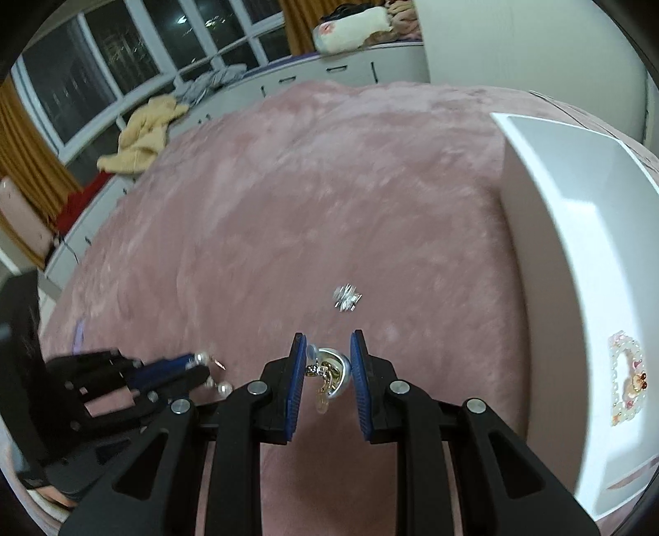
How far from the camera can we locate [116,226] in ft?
1.73

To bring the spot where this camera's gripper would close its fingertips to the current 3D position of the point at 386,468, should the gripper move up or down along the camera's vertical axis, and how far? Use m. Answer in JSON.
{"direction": "down", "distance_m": 0.089}

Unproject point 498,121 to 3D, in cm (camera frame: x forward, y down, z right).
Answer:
(15.0, -13.0, 14.4)

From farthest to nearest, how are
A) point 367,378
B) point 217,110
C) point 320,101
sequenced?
point 217,110, point 320,101, point 367,378

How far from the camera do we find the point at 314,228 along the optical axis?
0.24 meters

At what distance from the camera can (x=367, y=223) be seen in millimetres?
236

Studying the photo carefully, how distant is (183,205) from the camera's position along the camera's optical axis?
11.64 inches

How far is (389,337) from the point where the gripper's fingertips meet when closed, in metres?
0.06

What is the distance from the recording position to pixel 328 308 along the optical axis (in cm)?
20.2

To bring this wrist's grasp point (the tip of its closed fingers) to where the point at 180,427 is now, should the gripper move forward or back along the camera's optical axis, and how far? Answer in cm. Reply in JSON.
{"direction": "back", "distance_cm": 7.5}

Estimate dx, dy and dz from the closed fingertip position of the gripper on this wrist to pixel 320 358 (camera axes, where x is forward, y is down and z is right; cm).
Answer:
(-0.3, 0.7, -0.6)

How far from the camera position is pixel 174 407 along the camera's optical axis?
6.2 cm

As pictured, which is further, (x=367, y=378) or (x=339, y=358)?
(x=339, y=358)

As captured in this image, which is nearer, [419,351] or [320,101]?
[419,351]

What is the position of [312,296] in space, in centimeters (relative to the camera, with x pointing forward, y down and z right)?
(20.9, 1.8, -1.4)

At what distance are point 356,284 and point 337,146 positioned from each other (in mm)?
212

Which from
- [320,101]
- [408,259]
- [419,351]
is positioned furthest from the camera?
[320,101]

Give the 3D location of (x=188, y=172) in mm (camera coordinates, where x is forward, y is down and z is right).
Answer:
(344, -165, -231)

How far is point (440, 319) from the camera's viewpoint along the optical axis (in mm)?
170

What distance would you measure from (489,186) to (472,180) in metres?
0.02

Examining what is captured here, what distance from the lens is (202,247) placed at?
267 millimetres

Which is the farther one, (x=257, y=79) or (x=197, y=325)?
(x=257, y=79)

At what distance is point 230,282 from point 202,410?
0.17 meters

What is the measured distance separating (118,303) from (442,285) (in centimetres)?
36.8

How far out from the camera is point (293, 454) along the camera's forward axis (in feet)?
0.48

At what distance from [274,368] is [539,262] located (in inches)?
6.73

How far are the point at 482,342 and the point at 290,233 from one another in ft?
0.64
